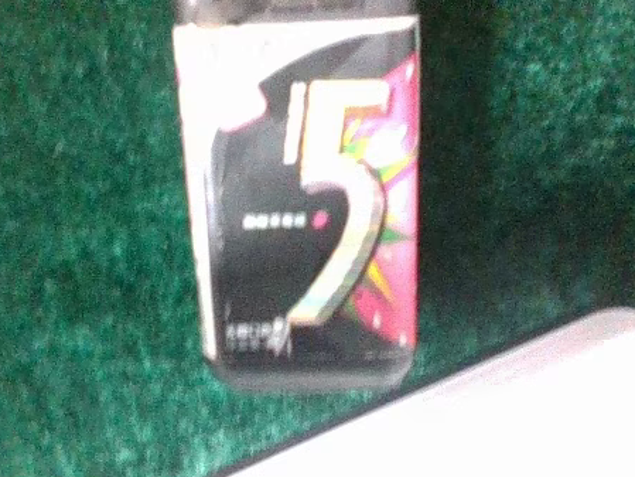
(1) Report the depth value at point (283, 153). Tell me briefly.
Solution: Point (283, 153) sits about 0.144 m away.
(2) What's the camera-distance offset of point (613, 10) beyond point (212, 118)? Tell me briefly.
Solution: by 0.042 m
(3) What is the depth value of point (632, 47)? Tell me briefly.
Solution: Approximately 0.186 m.
